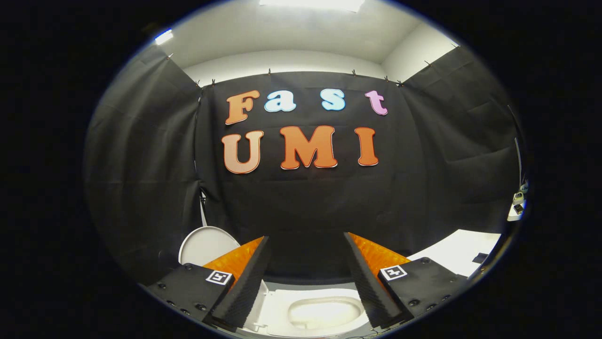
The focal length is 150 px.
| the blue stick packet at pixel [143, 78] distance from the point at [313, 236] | Not in the image |
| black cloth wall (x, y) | [301, 202] |
